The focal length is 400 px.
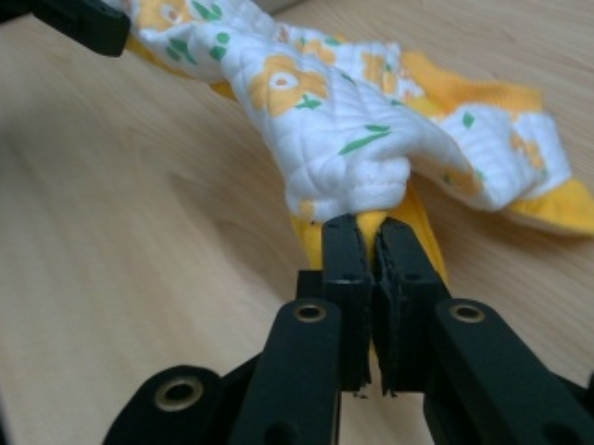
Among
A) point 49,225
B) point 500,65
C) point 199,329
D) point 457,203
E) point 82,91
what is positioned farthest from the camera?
point 82,91

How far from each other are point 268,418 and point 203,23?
17.0cm

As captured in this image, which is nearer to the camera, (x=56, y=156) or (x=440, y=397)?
(x=440, y=397)

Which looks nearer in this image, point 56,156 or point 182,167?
point 182,167

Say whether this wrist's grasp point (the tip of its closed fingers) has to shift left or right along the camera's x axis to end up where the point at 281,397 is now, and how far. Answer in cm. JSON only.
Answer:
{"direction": "left", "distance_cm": 1.9}

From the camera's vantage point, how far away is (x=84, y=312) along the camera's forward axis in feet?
0.716

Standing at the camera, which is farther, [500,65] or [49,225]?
[500,65]

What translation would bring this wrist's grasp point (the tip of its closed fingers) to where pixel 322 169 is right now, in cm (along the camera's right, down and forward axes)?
(-1.0, -2.2, 0.8)

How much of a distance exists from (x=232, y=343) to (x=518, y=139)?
0.179 metres

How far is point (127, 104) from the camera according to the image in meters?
0.335

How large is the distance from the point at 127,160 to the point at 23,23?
0.998ft

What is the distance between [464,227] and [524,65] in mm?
169

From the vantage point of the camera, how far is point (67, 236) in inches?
9.98

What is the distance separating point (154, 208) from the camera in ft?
0.845

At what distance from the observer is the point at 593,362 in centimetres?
16.4

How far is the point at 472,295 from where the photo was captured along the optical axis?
19.1 cm

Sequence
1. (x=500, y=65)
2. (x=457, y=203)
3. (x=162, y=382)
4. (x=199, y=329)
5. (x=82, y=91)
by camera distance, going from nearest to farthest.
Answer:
(x=162, y=382) < (x=199, y=329) < (x=457, y=203) < (x=500, y=65) < (x=82, y=91)

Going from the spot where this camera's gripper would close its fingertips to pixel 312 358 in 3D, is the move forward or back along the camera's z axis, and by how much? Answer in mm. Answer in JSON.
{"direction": "back", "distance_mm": 53}

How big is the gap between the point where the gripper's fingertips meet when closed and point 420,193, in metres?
0.137

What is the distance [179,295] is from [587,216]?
0.698 feet

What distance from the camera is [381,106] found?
15.0cm

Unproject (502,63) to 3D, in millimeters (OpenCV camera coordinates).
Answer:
(160, -124, 301)

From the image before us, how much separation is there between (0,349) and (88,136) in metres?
0.165

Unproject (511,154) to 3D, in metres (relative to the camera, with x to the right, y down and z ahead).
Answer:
(0.106, -0.033, 0.190)

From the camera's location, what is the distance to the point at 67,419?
0.605 feet

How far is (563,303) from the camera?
181 mm

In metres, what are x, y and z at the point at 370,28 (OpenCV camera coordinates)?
(0.067, -0.175, 0.359)
